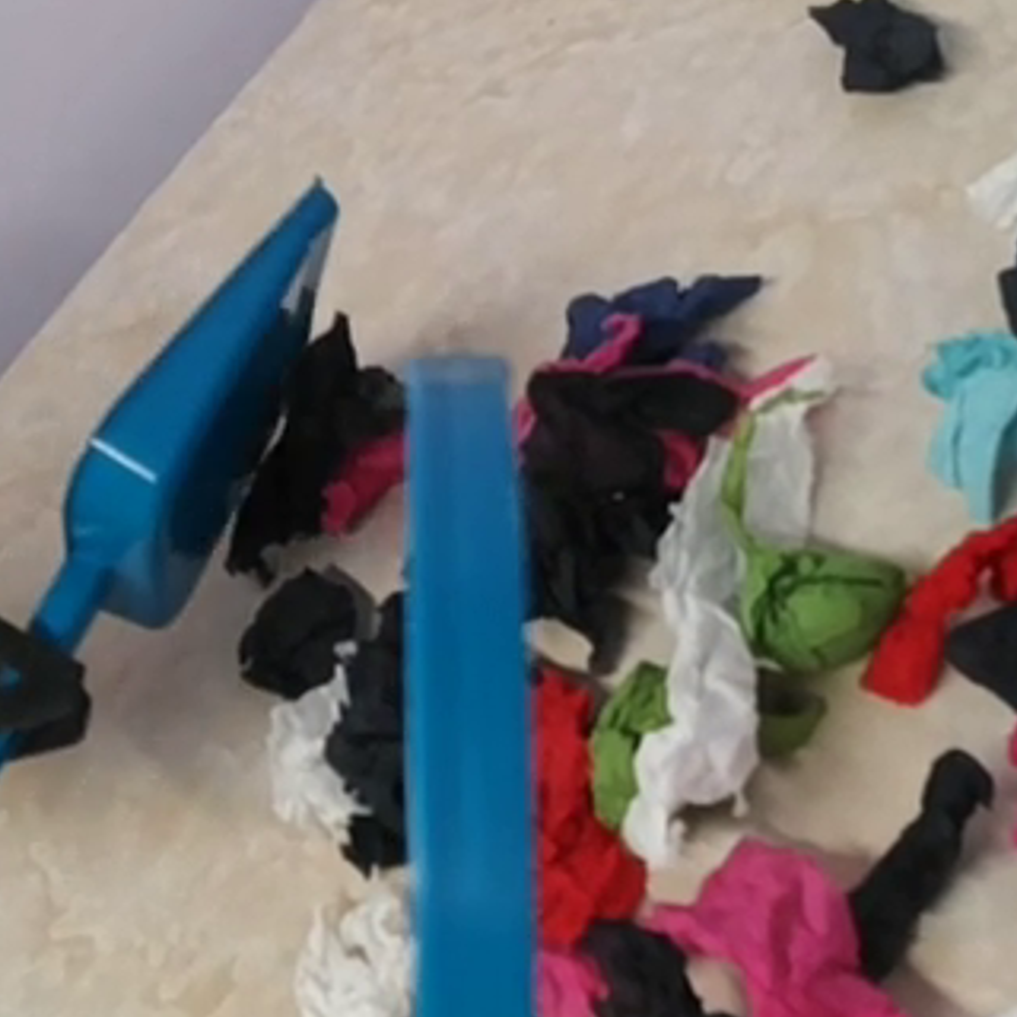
how long is the thing, the blue plastic dustpan near column 160, row 478
[a] 26 centimeters
[b] 14 centimeters
[c] 7 centimeters
[d] 4 centimeters
b
So how far away from us is the blue plastic dustpan near column 160, row 478 in this picture?
[a] 42 centimeters
[b] 196 centimeters
[c] 91 centimeters
a
